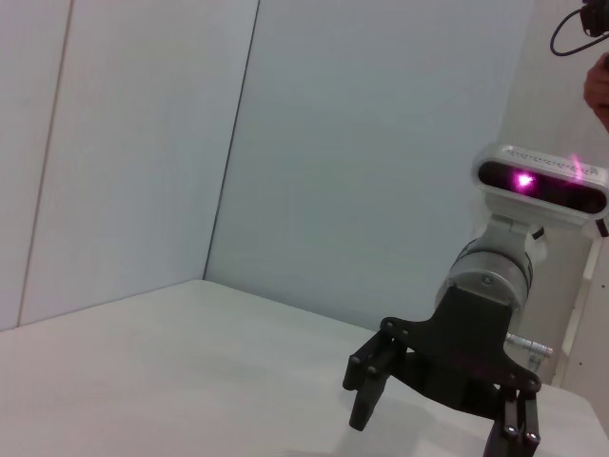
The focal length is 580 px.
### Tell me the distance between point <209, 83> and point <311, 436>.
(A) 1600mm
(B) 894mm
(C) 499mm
C

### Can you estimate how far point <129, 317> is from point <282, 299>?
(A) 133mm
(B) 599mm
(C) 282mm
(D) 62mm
C

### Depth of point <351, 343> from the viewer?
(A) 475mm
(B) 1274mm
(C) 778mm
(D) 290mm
C

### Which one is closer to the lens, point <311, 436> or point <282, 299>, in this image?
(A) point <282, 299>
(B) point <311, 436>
B

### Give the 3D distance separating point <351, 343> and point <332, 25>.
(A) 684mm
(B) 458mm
B

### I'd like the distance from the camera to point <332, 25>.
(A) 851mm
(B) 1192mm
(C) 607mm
A

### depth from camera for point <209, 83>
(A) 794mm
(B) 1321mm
A

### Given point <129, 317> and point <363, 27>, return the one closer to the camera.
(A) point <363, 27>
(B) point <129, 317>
B

